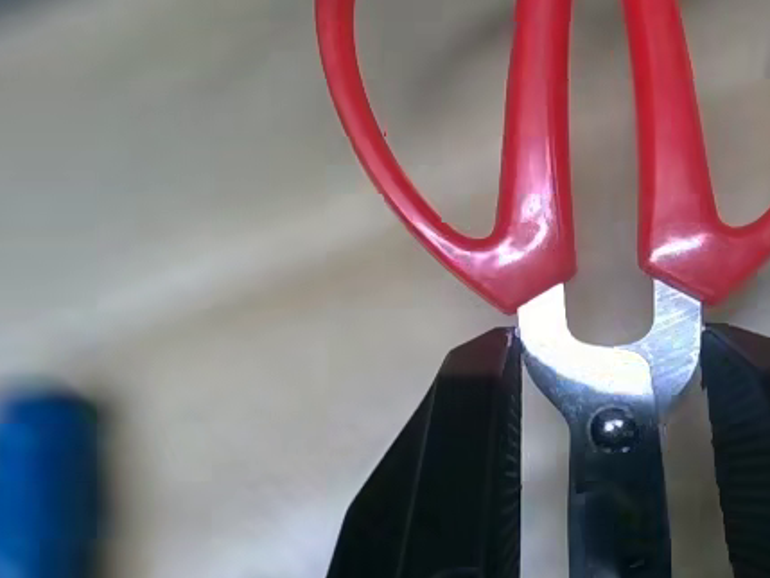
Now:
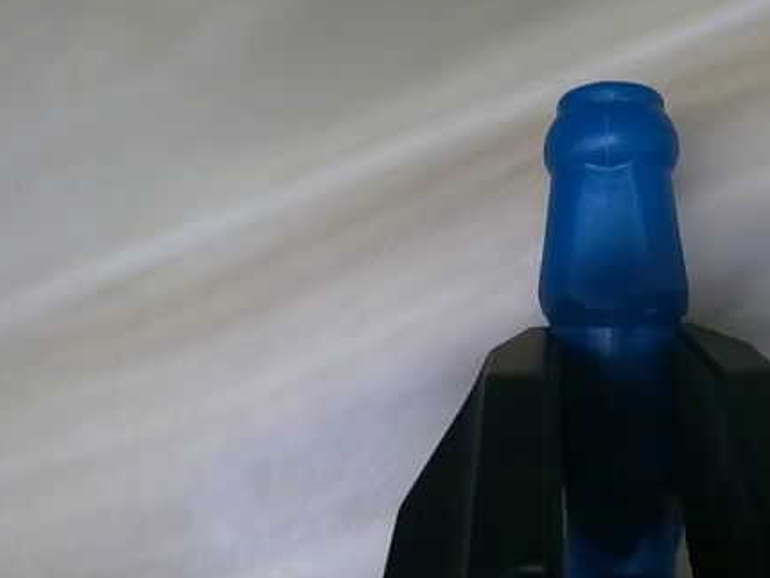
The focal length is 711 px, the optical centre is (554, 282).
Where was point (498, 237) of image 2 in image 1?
[249, 343]
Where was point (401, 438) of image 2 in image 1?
[147, 520]
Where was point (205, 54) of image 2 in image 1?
[38, 180]
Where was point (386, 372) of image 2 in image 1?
[144, 460]
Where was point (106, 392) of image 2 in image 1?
out of view
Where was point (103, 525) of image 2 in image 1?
out of view
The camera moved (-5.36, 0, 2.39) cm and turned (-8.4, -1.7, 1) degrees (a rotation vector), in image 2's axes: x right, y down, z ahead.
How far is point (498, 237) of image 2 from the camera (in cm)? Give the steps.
In image 1: (249, 343)
Lens distortion: small
Without the rotation = (249, 343) rotated by (8.4, 1.7, -1) degrees = (275, 244)
Disparity in x = 275 − 498 = -223 px
Pixels from centre = 275 − 554 = -279 px
Depth = (focal length × move right − pixels from centre × move ahead) / disparity = (711 × (-5.36) − (-279) × 2.39) / (-223) = (-3810.96 − (-666.81)) / (-223) = -3144.15 / (-223) = 14.1 cm
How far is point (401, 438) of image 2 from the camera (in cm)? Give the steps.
In image 1: (147, 520)
Lens distortion: small
Without the rotation = (147, 520) rotated by (8.4, 1.7, -1) degrees = (192, 412)
Disparity in x = 192 − 401 = -209 px
Pixels from centre = 192 − 554 = -362 px
Depth = (focal length × move right − pixels from centre × move ahead) / disparity = (711 × (-5.36) − (-362) × 2.39) / (-209) = (-3810.96 − (-865.18)) / (-209) = -2945.78 / (-209) = 14.1 cm
